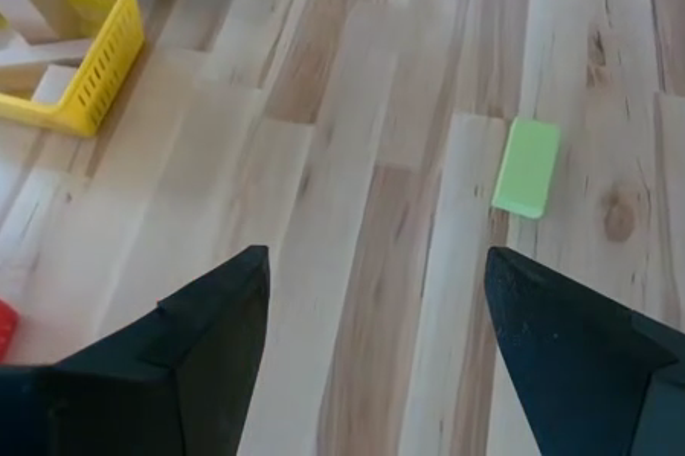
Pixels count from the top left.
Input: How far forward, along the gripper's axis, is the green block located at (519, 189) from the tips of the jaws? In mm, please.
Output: 183
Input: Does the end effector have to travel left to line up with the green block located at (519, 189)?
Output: no
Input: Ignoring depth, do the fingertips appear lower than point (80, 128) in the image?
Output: yes
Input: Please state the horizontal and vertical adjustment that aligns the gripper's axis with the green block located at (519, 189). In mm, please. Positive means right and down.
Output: 96, 49
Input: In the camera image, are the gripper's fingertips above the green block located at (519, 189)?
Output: no
